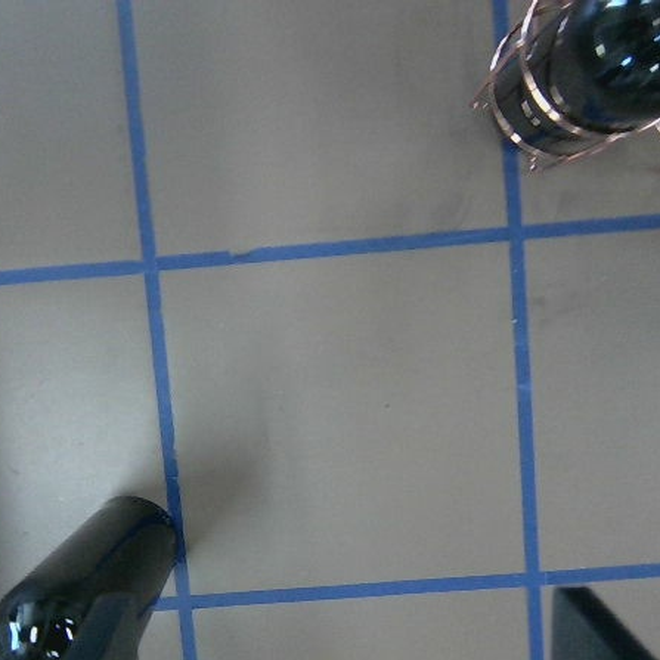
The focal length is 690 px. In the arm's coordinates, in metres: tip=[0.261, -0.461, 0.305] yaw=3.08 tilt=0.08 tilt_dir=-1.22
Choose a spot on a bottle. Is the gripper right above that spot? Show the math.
Bottle: pixel (614, 65)
Where the gripper would land: (321, 420)
Error right in the image ≈ 0.123 m
Error up in the image ≈ 0.171 m
Image right, in the arm's axes = (cos(yaw), sin(yaw)) = (cos(3.08), sin(3.08)) = (-0.998, 0.062)
Image up, in the arm's axes = (-sin(yaw), cos(yaw)) = (-0.062, -0.998)
Move = error right · image right + error up · image up = 0.123 · (-0.998, 0.062) + 0.171 · (-0.062, -0.998) = (-0.133, -0.163) m
New position = tip + move = (0.261, -0.461) + (-0.133, -0.163) = (0.128, -0.624) m
Length of the move = √((-0.133)² + (-0.163)²) = 0.210 m
Lined up (within 0.02 m)? 0.210 ≥ 0.02, so no
